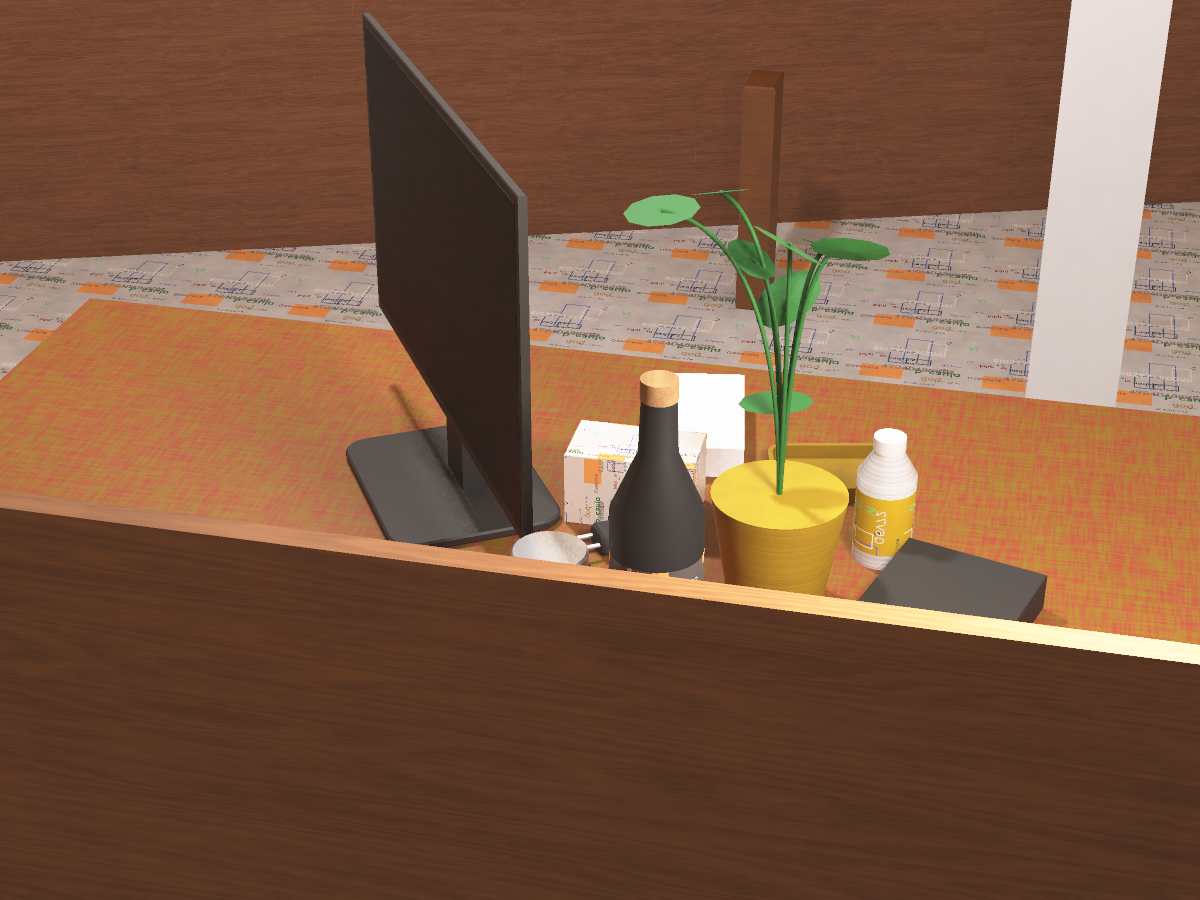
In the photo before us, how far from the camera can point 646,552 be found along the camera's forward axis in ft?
5.122

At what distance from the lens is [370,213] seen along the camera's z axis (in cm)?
472.0

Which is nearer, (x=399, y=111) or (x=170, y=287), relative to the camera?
(x=399, y=111)

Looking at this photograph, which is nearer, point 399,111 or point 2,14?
point 399,111

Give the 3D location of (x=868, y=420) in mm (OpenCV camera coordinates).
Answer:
(282, -31, 2109)

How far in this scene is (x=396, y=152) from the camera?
6.413 feet

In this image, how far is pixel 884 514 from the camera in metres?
1.824

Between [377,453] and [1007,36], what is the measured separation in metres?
3.095

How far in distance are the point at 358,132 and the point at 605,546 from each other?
2.934 m

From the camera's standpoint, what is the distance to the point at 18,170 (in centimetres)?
455.9

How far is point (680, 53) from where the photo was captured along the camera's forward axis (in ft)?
15.191

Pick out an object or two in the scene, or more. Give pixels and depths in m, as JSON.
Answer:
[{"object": "monitor", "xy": [449, 319], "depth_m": 1.857}]

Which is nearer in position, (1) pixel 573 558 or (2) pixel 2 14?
(1) pixel 573 558

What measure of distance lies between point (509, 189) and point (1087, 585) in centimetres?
65.7

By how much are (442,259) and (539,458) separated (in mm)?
278

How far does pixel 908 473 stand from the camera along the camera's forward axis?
1817mm

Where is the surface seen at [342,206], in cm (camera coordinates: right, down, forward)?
(-60.3, -57.0, 470.2)

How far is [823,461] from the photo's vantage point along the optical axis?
6.647ft
